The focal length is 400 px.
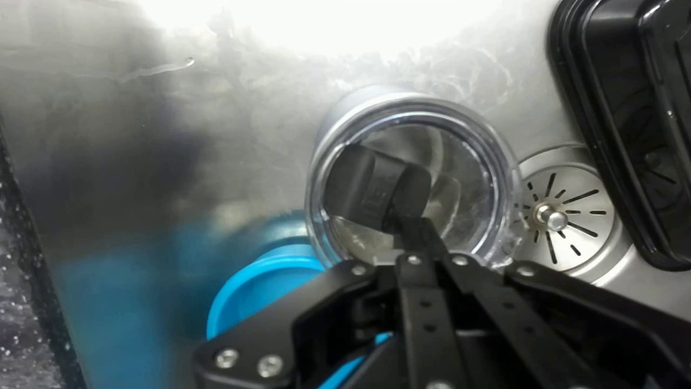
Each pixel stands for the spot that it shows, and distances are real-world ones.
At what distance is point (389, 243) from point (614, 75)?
16.7 centimetres

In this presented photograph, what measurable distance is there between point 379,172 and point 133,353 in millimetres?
158

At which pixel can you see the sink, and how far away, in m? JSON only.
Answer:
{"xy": [135, 135], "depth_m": 0.231}

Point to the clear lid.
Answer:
(458, 168)

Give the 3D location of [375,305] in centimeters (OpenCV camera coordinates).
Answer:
(0.9, 3.4, 12.3)

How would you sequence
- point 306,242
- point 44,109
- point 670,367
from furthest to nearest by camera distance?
point 306,242 → point 44,109 → point 670,367

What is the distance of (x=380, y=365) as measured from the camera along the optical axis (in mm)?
86

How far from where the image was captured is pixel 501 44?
9.78 inches

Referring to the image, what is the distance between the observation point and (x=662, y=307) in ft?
1.012

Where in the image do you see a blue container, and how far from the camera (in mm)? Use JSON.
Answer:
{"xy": [259, 286], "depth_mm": 291}

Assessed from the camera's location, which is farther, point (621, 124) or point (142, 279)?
point (621, 124)

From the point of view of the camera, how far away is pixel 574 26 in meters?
0.237

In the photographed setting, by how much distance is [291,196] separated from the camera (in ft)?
0.916

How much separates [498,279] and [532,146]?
0.183 m

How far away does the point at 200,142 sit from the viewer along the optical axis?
0.876ft

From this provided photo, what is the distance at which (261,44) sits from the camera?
248 mm

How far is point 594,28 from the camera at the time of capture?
22.7cm

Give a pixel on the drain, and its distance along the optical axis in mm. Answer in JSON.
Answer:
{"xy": [577, 205], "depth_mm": 288}

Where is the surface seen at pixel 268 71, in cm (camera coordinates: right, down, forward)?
(-4.9, -8.0, 25.3)

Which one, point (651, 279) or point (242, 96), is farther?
point (651, 279)

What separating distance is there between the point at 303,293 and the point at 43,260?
10.7 cm
